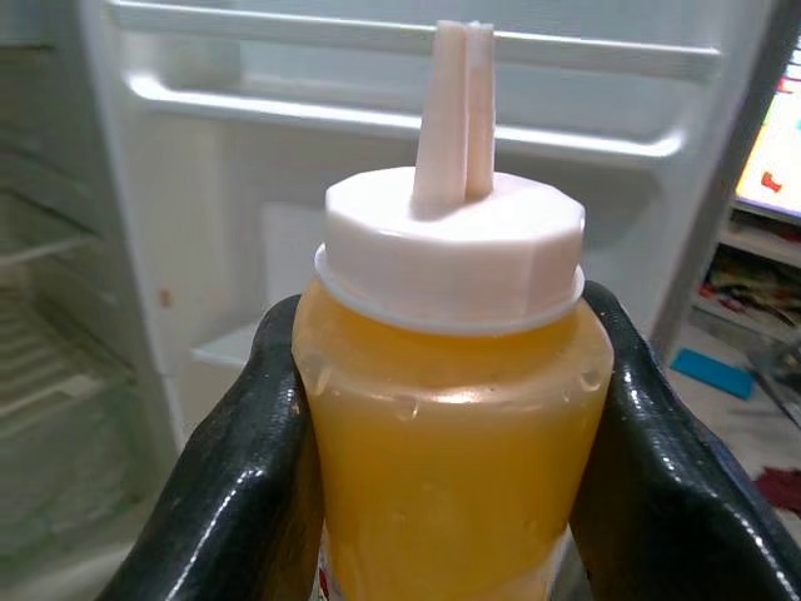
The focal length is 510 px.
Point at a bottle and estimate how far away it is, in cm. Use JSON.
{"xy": [452, 351], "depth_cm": 6.0}
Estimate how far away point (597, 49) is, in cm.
24.6
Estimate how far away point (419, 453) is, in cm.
5.9
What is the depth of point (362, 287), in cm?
6.2
